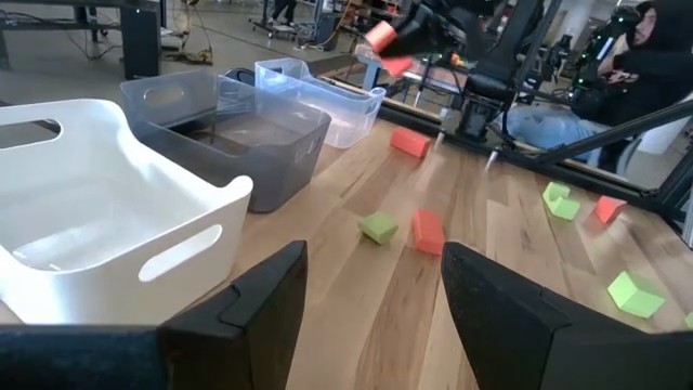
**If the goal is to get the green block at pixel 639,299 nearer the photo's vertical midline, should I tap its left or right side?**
right

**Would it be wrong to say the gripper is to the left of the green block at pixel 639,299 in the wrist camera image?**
no

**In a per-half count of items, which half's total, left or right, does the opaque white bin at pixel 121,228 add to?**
left

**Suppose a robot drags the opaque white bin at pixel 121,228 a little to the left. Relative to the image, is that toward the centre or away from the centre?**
away from the centre

